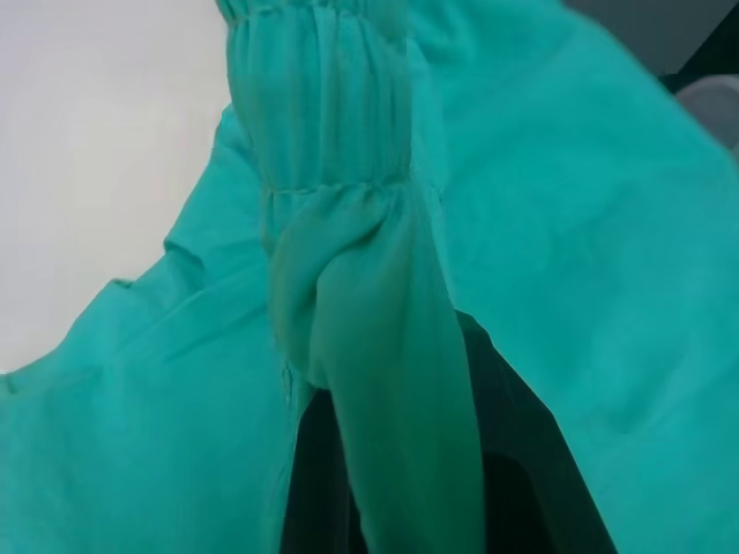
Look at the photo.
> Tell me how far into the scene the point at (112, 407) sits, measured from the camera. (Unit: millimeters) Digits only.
161
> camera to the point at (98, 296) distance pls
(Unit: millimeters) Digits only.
189
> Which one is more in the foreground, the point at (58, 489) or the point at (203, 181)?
point at (58, 489)
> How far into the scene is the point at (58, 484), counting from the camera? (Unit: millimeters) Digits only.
155
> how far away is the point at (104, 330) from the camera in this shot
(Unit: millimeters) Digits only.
175
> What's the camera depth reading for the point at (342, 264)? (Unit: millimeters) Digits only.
66
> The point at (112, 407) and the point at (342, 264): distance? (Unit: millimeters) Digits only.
139
